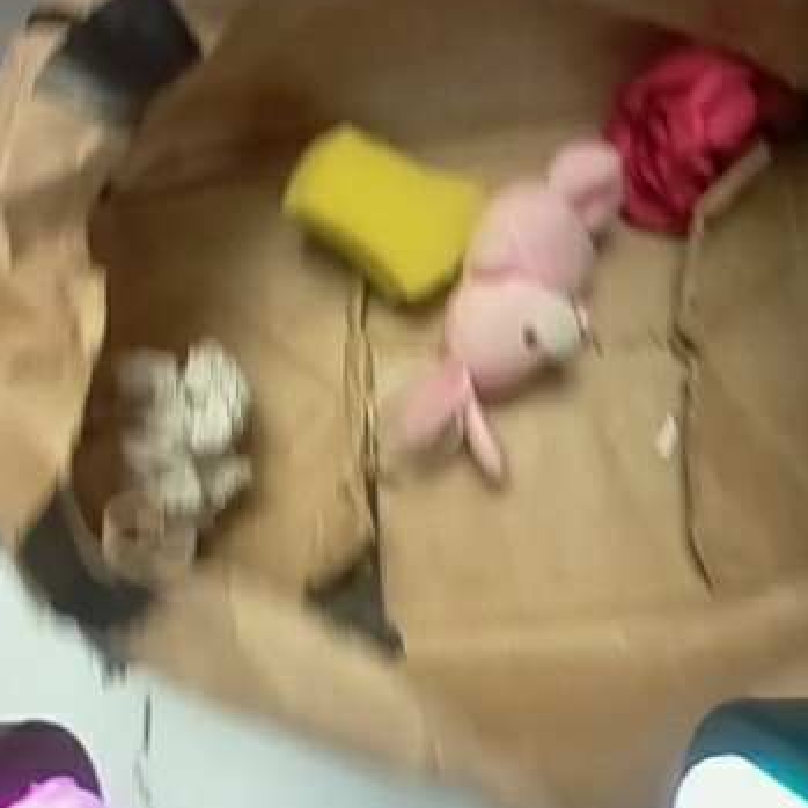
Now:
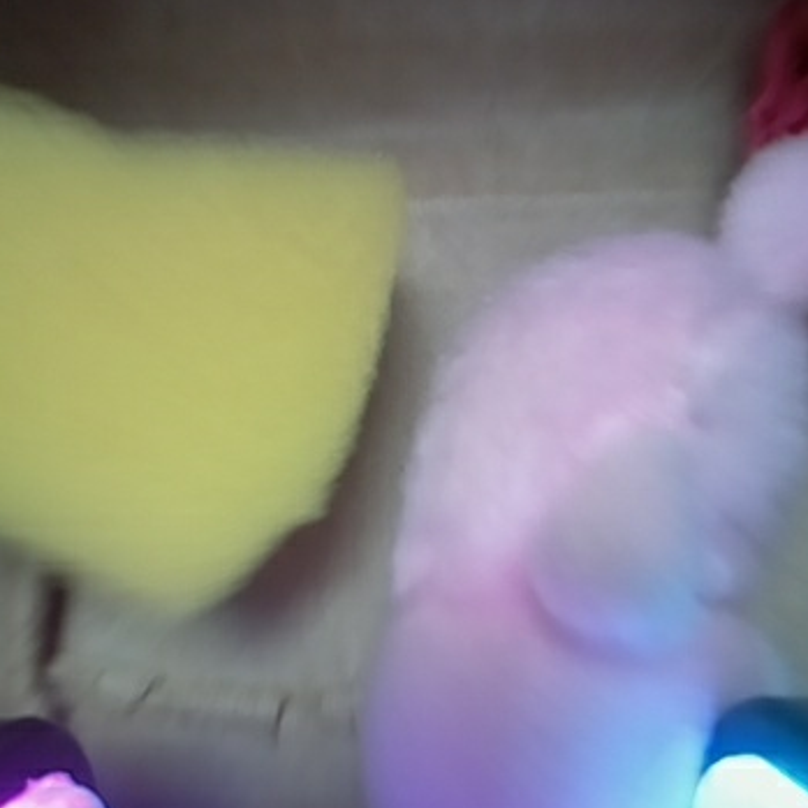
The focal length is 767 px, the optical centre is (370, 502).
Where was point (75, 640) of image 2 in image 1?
[368, 323]
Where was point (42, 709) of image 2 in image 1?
[358, 346]
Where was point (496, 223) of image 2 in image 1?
[509, 177]
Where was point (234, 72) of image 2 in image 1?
[414, 123]
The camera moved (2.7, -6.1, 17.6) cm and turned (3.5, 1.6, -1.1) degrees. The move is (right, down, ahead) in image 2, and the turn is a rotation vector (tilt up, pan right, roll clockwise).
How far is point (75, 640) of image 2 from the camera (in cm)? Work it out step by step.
In image 1: (368, 323)
Lens distortion: small
Without the rotation = (368, 323) rotated by (-3.5, -1.6, 1.1) degrees = (350, 372)
Disparity in x = 350 − 75 = 275 px
Pixels from centre = 350 − 370 = -20 px
Depth = (focal length × move right − pixels from centre × move ahead) / disparity = (767 × 2.7 − (-20) × 17.6) / 275 = (2070.9 − (-352)) / 275 = 2422.9 / 275 = 8.8 cm
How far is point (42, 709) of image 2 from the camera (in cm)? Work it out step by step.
In image 1: (358, 346)
Lens distortion: small
Without the rotation = (358, 346) rotated by (-3.5, -1.6, 1.1) degrees = (339, 394)
Disparity in y = 394 − 709 = -315 px
Pixels from centre = 394 − 502 = -108 px
Depth = (focal length × move down − pixels from centre × move ahead) / disparity = (767 × (-6.1) − (-108) × 17.6) / (-315) = (-4678.7 − (-1900.8)) / (-315) = -2777.9 / (-315) = 8.8 cm
